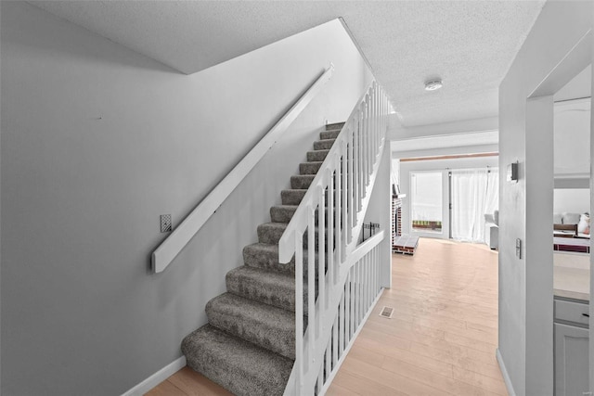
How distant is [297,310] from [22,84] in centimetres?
167

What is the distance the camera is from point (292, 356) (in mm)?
1536

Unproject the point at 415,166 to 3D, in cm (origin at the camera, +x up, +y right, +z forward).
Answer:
(92, 345, 724)

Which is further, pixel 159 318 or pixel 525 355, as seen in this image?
pixel 159 318

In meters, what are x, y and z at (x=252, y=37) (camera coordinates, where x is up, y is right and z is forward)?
(0.84, -0.23, 1.29)

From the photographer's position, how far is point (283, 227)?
2.30 meters

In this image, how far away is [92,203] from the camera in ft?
4.42

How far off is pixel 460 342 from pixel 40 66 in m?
3.40

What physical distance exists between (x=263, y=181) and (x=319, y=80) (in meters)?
1.77

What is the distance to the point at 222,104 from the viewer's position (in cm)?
206

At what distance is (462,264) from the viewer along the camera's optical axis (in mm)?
4508

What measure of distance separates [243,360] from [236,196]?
48.9 inches

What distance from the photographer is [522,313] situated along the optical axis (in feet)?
4.59

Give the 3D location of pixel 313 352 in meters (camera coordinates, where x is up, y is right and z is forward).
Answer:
(-0.89, 0.09, 1.42)

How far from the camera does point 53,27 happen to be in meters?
1.20

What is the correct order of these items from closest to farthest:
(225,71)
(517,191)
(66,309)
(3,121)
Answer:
(3,121) < (66,309) < (517,191) < (225,71)

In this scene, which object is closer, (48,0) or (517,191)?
(48,0)

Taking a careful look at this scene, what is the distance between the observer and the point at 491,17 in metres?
1.17

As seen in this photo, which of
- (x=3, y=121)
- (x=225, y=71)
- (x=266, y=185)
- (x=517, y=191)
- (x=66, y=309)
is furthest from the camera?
(x=266, y=185)

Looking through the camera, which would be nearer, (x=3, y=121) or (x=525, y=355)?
(x=3, y=121)

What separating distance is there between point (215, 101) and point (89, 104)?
864 mm

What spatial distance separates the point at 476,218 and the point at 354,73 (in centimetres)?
482

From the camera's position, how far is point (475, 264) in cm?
451
